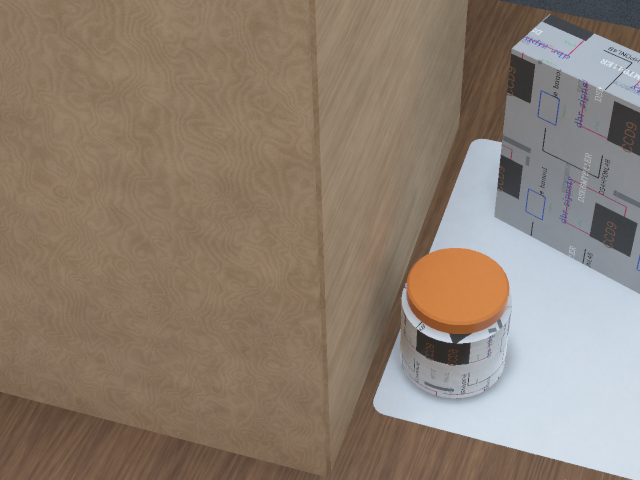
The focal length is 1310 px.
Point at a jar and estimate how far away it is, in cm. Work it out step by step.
Location: (455, 322)
Edge pixels: (453, 397), (458, 248)
Apparent size = sqrt((458 - 453)^2 + (397 - 248)^2) = 149 px
Real size: about 12.2 cm
Distance = focal length * real size / apparent size = 1310 * 12.2 / 149 = 107.3 cm
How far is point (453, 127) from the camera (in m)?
1.276
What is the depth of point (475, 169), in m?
1.267
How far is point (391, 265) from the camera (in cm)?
110.4
